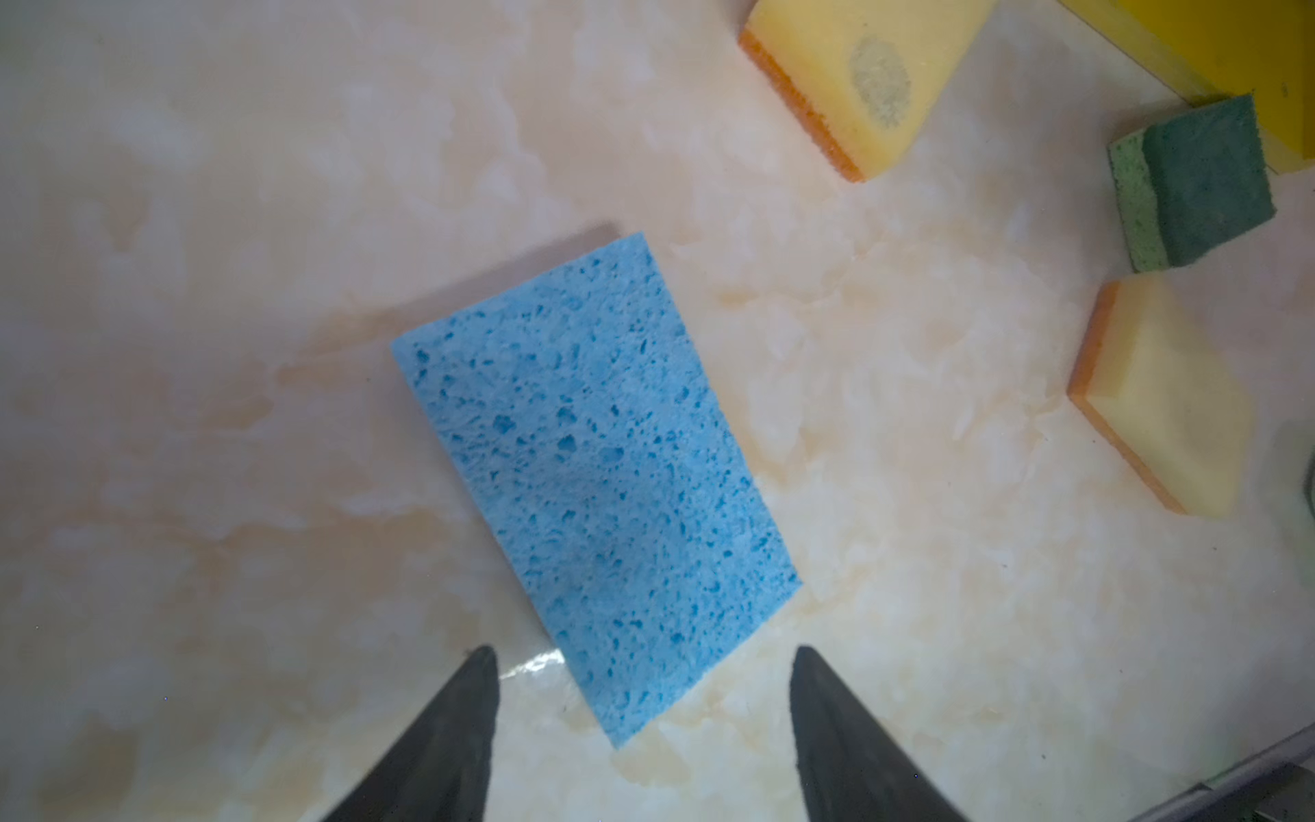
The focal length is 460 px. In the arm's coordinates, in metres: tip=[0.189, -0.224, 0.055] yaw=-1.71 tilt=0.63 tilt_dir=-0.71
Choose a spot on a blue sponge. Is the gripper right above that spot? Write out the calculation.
Blue sponge: at (559, 381)
Going straight down, the gripper lands at: (586, 612)
Error right in the picture ≈ -0.008 m
Error up in the picture ≈ 0.060 m
Picture right, in the arm's axes = (cos(yaw), sin(yaw)) = (cos(-1.71), sin(-1.71)) = (-0.139, -0.990)
Picture up, in the arm's axes = (-sin(yaw), cos(yaw)) = (0.990, -0.139)
Move = error right × picture right + error up × picture up = -0.008 × (-0.139, -0.990) + 0.060 × (0.990, -0.139) = (0.061, 0.000) m
Target = tip + move = (0.189, -0.224) + (0.061, 0.000) = (0.250, -0.224) m
Distance to move = √(0.061² + 0.000²) = 0.061 m
Lined up (within 0.02 m)? 0.061 ≥ 0.02, so no
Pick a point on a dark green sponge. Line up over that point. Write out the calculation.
Dark green sponge: at (1166, 166)
Going straight down, the gripper lands at: (586, 612)
Error right in the picture ≈ 0.296 m
Error up in the picture ≈ 0.172 m
Picture right, in the arm's axes = (cos(yaw), sin(yaw)) = (cos(-1.71), sin(-1.71)) = (-0.139, -0.990)
Picture up, in the arm's axes = (-sin(yaw), cos(yaw)) = (0.990, -0.139)
Move = error right × picture right + error up × picture up = 0.296 × (-0.139, -0.990) + 0.172 × (0.990, -0.139) = (0.129, -0.317) m
Target = tip + move = (0.189, -0.224) + (0.129, -0.317) = (0.318, -0.541) m
Distance to move = √(0.129² + (-0.317)²) = 0.342 m
Lined up before the move (within 0.02 m)? 0.342 ≥ 0.02, so no
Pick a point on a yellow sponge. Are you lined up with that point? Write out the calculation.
Yellow sponge: at (1157, 392)
Going straight down, the gripper lands at: (586, 612)
Error right in the picture ≈ 0.277 m
Error up in the picture ≈ 0.064 m
Picture right, in the arm's axes = (cos(yaw), sin(yaw)) = (cos(-1.71), sin(-1.71)) = (-0.139, -0.990)
Picture up, in the arm's axes = (-sin(yaw), cos(yaw)) = (0.990, -0.139)
Move = error right × picture right + error up × picture up = 0.277 × (-0.139, -0.990) + 0.064 × (0.990, -0.139) = (0.025, -0.283) m
Target = tip + move = (0.189, -0.224) + (0.025, -0.283) = (0.214, -0.507) m
Distance to move = √(0.025² + (-0.283)²) = 0.284 m
Lined up (within 0.02 m)? 0.284 ≥ 0.02, so no
